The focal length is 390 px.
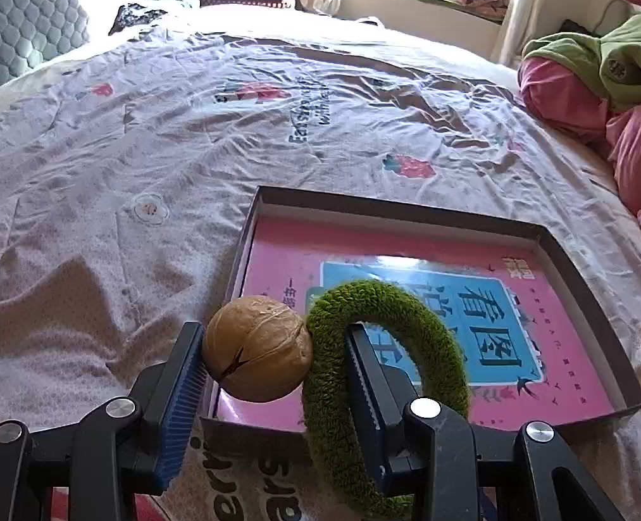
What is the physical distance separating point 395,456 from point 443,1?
3.108 metres

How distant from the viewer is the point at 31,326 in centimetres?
21.1

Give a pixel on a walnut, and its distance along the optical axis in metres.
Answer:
(257, 347), 0.104 metres

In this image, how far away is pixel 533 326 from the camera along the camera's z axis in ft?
0.959

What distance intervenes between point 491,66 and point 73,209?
1485 millimetres

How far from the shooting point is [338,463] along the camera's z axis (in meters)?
0.100

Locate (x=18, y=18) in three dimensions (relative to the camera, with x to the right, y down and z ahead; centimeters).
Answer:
(-62.6, -50.6, 51.8)

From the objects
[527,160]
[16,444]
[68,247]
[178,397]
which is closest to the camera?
[16,444]

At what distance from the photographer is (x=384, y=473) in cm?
6.8

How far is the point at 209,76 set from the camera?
592 millimetres

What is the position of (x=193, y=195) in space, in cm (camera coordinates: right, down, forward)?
(-11.7, -6.0, 34.7)

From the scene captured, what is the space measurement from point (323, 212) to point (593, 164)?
71.9 cm

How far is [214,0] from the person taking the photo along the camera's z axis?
1.495 meters

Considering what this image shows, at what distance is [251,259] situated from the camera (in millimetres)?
304

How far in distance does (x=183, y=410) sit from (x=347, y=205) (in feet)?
0.949

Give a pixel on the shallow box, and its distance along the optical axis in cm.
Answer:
[581,292], 30.3 cm

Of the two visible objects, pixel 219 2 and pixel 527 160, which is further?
pixel 219 2

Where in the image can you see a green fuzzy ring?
[328,406]

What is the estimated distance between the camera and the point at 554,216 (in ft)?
1.495

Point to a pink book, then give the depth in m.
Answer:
(563,336), 0.285 m

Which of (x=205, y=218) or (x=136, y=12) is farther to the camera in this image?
(x=136, y=12)
